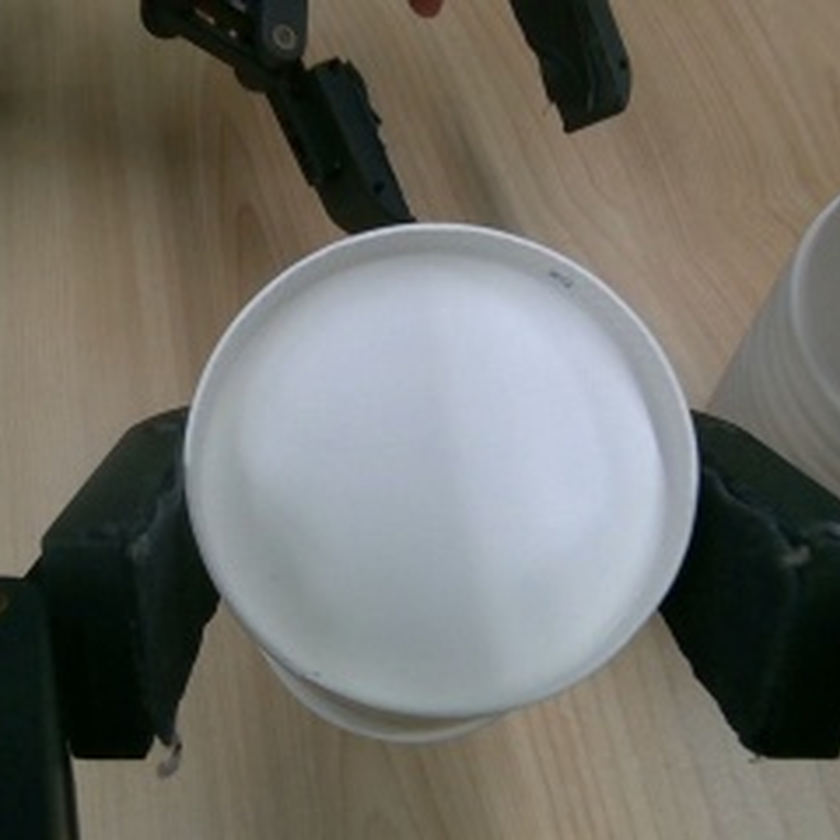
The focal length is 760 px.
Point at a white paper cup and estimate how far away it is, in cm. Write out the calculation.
Pixel: (442, 456)
Endpoints: (330, 250), (552, 695)
Size in the image = √((552 - 330)² + (695 - 250)²) = 497 px
Actual size ≈ 5.0 cm
Depth = focal length · actual size / size in the image = 760 · 5.0 / 497 = 7.6 cm
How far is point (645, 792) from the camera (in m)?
0.193
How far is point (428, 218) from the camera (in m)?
0.279
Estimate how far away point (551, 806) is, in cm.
19.5
